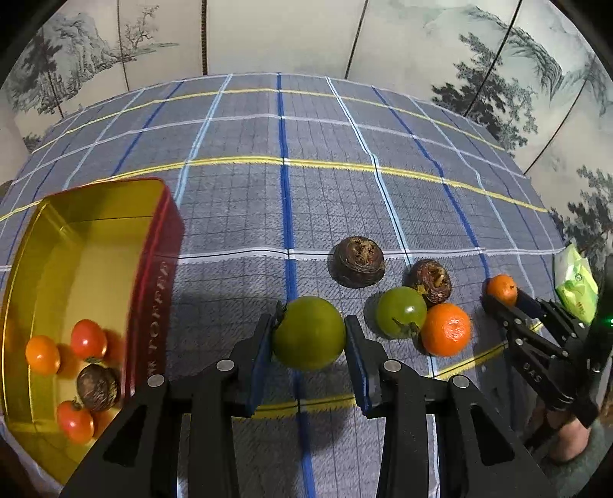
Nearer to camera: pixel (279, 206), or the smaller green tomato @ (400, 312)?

the smaller green tomato @ (400, 312)

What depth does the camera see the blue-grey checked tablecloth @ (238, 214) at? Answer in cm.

19.1 cm

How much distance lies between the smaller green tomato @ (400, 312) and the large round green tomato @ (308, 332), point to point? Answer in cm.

6.9 cm

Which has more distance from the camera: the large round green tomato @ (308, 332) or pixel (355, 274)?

pixel (355, 274)

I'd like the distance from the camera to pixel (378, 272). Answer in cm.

16.1 cm

